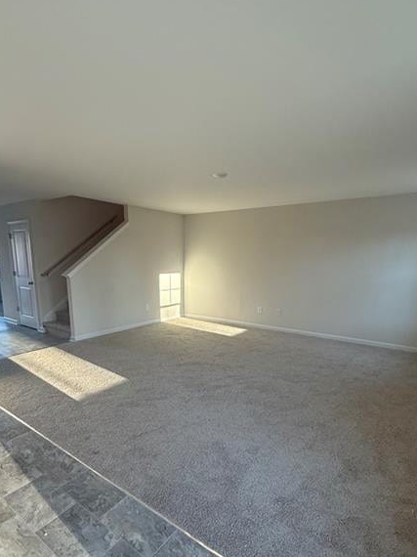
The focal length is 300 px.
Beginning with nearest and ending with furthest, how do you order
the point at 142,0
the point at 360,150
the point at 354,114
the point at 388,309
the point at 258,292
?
the point at 142,0 < the point at 354,114 < the point at 360,150 < the point at 388,309 < the point at 258,292

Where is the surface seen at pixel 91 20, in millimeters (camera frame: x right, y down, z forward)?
(-483, -1042, 1389)

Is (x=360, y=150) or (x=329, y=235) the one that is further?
(x=329, y=235)

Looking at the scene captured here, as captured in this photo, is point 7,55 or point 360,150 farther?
point 360,150

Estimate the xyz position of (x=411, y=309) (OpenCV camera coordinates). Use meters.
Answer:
(3.15, 0.52, 4.69)

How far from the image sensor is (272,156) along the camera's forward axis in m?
3.07

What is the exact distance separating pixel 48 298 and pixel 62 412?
12.1ft

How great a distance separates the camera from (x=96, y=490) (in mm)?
1794

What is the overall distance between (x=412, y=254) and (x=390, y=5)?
419cm

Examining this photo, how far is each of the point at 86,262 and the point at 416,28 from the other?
4979 mm

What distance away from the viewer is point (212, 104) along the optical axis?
2076mm

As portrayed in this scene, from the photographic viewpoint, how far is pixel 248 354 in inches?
179

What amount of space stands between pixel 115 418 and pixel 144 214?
14.5 feet

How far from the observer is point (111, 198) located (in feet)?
17.7

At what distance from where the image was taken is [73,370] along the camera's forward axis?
3.78 metres

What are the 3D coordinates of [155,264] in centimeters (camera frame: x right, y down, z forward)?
(-113, -24, 653)

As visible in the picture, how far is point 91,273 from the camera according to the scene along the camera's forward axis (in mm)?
5397

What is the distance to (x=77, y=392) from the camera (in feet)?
10.4

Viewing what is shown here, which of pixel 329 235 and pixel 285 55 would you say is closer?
pixel 285 55

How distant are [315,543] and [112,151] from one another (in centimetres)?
333

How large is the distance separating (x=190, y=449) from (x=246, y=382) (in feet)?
4.66

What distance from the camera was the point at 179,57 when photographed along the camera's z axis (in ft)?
5.33

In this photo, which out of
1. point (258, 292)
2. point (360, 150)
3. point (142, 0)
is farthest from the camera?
point (258, 292)
